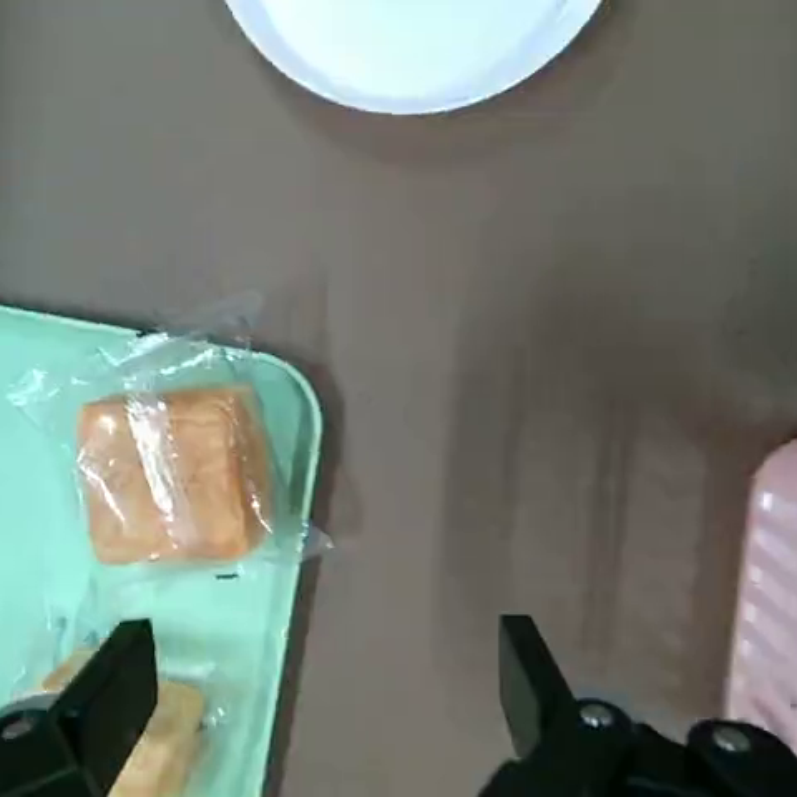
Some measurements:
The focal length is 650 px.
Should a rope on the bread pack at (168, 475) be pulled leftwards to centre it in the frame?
No
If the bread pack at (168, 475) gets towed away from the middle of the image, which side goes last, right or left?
Right
